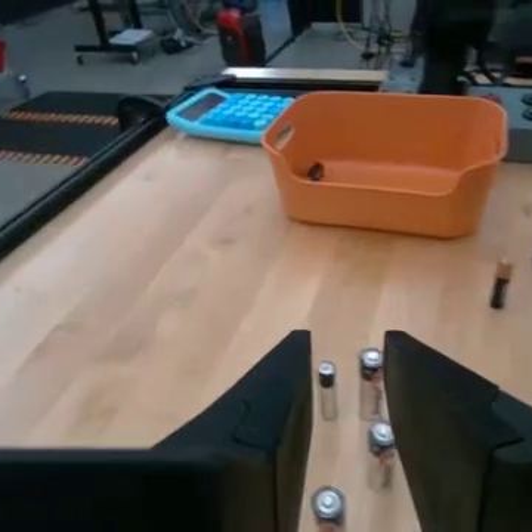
Which way should the camera pan to push the orange tray @ x=407, y=149 out of the frame as quickly as possible: left or right?
A: left B: right
A
Would tapping the orange tray @ x=407, y=149 from the right move it closer to the middle of the image?
A: yes B: no
A
